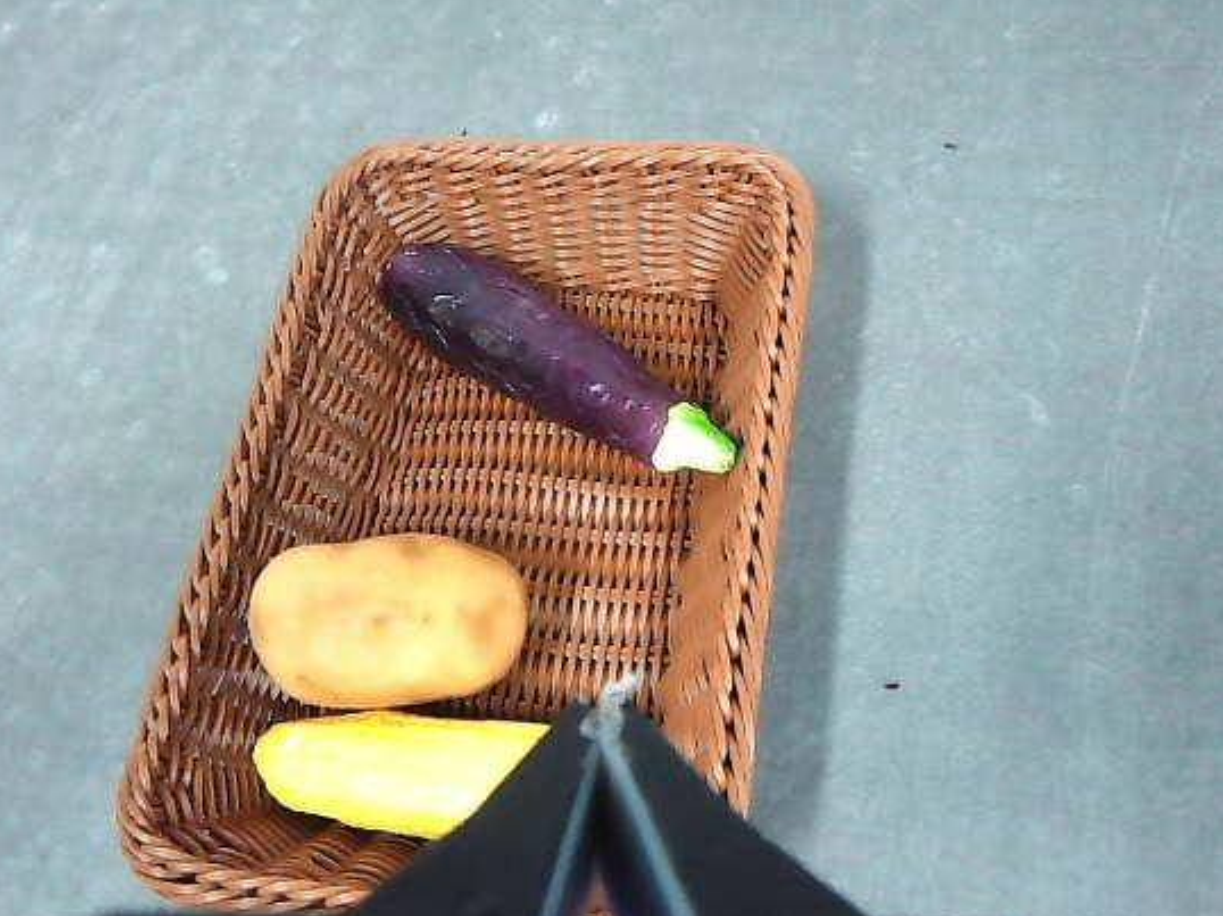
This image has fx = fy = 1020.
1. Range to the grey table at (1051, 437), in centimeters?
Maybe 38.9 centimeters.
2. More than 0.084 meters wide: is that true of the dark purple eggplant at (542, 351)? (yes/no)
no
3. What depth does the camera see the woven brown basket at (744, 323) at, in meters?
The camera is 0.380 meters from the woven brown basket at (744, 323).
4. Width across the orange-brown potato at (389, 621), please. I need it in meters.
Best guess: 0.054 meters.
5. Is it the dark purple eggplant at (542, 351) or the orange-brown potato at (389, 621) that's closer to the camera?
Going with the orange-brown potato.
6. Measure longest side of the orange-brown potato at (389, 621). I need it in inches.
3.5 inches.
